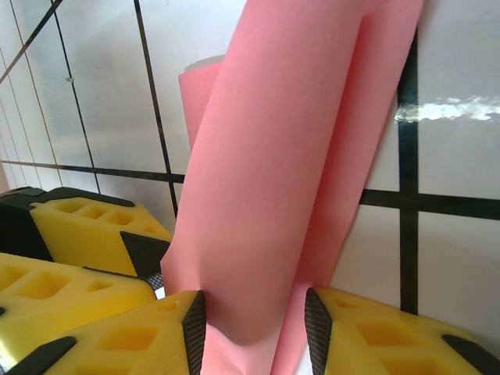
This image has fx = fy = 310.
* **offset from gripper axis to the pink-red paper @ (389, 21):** right by 2 centimetres / up by 8 centimetres
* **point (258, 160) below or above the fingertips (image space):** above
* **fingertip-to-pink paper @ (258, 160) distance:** 5 centimetres
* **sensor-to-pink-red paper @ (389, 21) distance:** 6 centimetres
